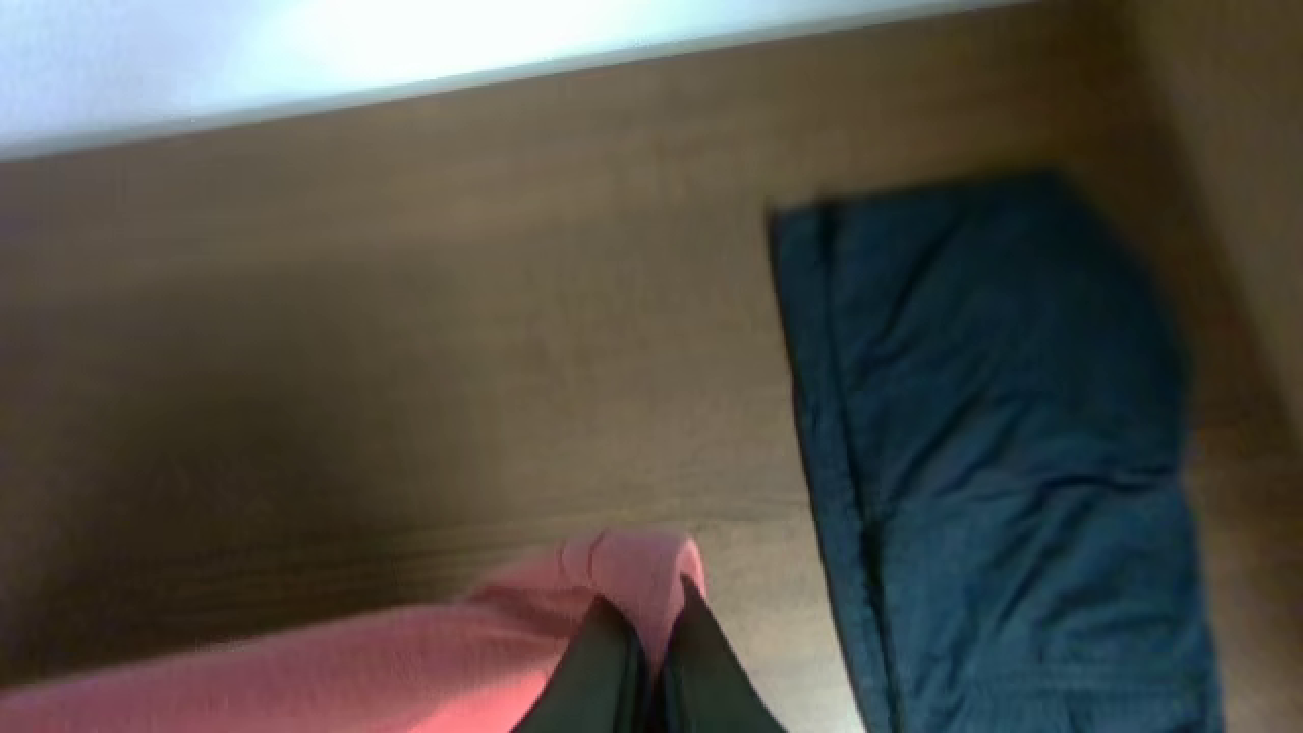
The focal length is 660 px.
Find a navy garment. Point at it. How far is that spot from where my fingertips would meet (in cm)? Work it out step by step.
Where the fingertips would meet: at (644, 607), depth ≈ 9.5 cm
Navy garment: at (984, 347), depth ≈ 51.6 cm
Forward = object depth - fingertip depth = 51.6 - 9.5 = 42.1 cm
Right of the fingertips ≈ 26.6 cm
Down from the fingertips ≈ -4.9 cm
Total distance = sqrt(forward^2 + right^2 + down^2) = sqrt(42.1^2 + 26.6^2 + (-4.9)^2) = 50.0 cm
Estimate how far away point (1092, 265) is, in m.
0.531
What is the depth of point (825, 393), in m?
0.512
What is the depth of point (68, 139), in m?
0.569
